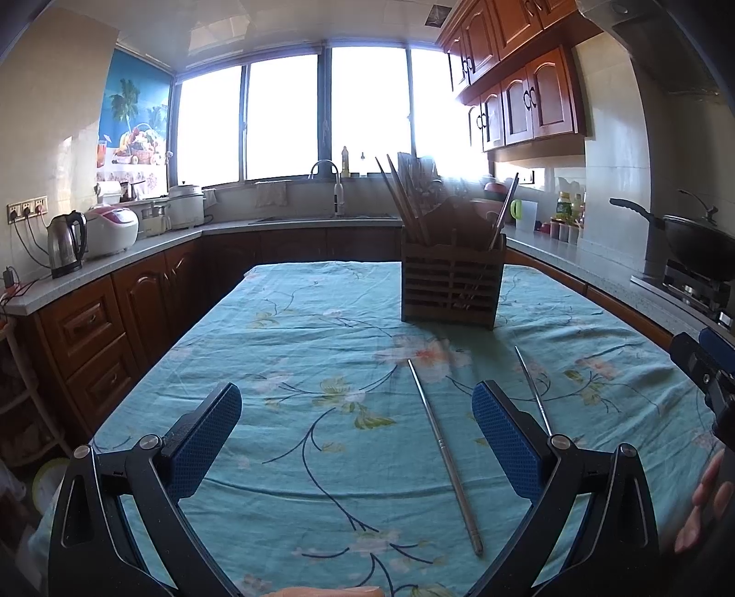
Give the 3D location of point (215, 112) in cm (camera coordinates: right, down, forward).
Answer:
(-113.3, -154.5, 173.9)

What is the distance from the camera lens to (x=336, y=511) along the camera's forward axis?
143 millimetres

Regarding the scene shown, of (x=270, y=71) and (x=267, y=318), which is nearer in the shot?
(x=267, y=318)

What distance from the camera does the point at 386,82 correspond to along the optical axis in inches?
66.92

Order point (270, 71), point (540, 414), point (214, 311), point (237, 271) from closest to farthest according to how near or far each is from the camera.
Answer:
point (540, 414) < point (214, 311) < point (237, 271) < point (270, 71)

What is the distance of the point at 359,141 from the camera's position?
1.86 meters

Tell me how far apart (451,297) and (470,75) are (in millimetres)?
1691

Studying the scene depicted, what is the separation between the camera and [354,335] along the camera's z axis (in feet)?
1.22

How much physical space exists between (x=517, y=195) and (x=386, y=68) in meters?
1.40

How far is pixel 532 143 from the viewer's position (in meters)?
1.03

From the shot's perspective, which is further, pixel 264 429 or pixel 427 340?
pixel 427 340

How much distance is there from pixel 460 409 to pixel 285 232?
1.32m

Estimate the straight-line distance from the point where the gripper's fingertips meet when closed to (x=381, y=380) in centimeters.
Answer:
15.9

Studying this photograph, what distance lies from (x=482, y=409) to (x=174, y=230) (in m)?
1.96

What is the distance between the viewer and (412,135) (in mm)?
1840

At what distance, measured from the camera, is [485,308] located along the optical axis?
1.221 feet

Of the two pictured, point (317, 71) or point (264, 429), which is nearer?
point (264, 429)

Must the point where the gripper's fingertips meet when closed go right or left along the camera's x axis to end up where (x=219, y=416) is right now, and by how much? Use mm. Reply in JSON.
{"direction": "left", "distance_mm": 47}

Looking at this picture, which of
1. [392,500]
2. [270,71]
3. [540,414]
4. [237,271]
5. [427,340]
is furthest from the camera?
[270,71]

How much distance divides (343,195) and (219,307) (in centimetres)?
152.6

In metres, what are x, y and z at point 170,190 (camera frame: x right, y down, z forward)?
(-1.225, -0.741, 1.507)

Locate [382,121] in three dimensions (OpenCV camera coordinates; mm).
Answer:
(215, -1346, 1815)

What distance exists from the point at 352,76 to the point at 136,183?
175.5 centimetres

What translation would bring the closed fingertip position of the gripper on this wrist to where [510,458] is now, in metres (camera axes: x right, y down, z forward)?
(0.050, 0.015, -0.060)

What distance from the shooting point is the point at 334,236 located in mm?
1401

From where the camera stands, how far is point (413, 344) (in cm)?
34.7

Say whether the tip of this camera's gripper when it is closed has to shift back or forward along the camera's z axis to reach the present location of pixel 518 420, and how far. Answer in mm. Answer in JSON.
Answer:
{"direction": "back", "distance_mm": 56}
